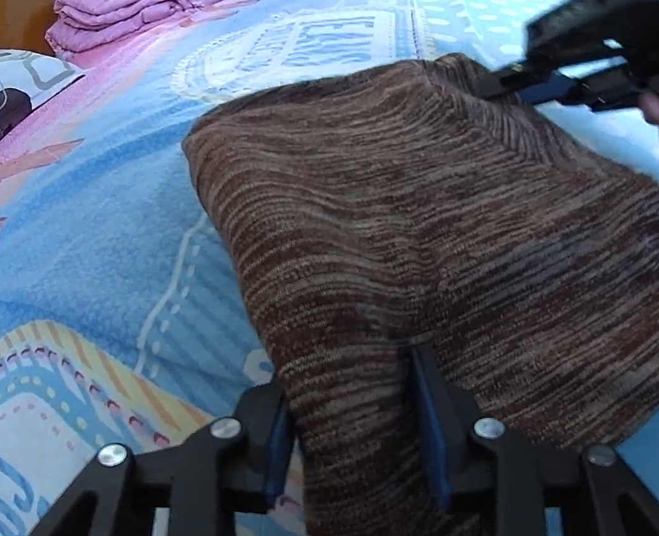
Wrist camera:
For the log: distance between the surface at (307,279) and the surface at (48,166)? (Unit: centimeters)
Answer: 34.2 centimeters
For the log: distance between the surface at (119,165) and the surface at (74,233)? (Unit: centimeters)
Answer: 7.6 centimeters
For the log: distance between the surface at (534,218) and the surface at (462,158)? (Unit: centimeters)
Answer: 4.8 centimeters
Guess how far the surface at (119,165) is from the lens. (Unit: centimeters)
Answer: 26.6 centimeters
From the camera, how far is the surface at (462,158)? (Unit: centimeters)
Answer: 17.6 centimeters
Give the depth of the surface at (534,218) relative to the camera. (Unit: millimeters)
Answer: 152 millimeters
